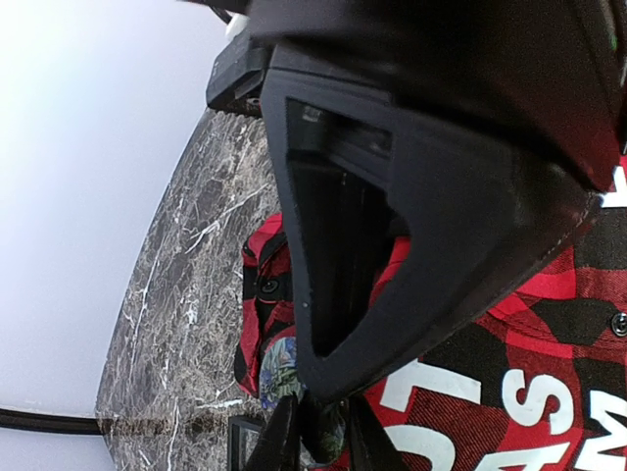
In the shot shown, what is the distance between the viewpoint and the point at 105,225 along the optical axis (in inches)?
20.52

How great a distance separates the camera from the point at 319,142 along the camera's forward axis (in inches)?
2.66

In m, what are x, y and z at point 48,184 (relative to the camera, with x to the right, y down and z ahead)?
(-0.425, -0.081, 0.433)

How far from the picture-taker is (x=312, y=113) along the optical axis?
0.213 ft

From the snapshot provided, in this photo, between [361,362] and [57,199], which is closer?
[361,362]

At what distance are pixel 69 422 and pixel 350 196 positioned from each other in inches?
31.61

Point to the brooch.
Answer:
(276, 366)

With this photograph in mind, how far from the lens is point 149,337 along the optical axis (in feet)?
1.52

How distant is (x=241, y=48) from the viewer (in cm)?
10.4

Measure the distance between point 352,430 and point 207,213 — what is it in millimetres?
413

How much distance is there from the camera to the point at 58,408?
514 mm

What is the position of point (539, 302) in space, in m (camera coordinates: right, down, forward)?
(0.121, 0.036, 0.144)

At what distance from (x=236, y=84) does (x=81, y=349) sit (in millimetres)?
663

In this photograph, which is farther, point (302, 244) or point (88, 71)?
point (88, 71)

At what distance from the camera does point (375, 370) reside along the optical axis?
2.49 inches

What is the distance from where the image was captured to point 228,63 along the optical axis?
11.3 cm

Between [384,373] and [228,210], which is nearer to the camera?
[384,373]

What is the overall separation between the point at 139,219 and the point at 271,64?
1.892 ft
